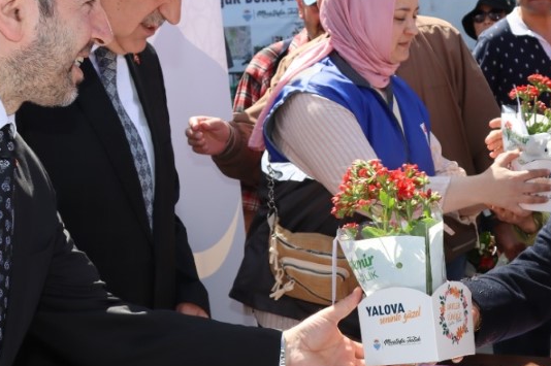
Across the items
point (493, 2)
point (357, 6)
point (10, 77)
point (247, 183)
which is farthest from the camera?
point (493, 2)

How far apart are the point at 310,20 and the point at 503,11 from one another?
475cm

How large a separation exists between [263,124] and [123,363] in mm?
1004

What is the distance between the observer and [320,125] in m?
2.89

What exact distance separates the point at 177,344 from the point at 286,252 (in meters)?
0.82

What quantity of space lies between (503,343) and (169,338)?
2.10 metres

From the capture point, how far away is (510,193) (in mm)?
2858

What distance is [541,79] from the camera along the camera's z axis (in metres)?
3.14

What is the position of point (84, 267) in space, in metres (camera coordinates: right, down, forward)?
(-0.41, 0.18, 2.26)

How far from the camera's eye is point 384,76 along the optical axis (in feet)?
10.2

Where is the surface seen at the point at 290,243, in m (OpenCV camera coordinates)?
(0.04, 0.18, 3.01)

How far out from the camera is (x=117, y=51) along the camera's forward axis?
9.51ft

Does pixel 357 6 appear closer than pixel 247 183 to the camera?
Yes

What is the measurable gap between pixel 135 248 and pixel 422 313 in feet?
3.24

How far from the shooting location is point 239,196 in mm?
5087

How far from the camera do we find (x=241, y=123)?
13.8ft

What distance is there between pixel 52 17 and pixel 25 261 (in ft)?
1.44

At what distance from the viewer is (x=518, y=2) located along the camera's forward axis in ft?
19.3

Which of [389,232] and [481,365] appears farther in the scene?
[481,365]

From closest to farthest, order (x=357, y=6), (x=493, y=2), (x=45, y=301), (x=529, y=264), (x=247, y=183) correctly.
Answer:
(x=45, y=301) < (x=529, y=264) < (x=357, y=6) < (x=247, y=183) < (x=493, y=2)

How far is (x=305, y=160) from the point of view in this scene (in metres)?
2.91

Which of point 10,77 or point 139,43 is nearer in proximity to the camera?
point 10,77

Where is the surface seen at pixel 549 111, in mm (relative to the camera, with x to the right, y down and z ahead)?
(832, -218, 3096)
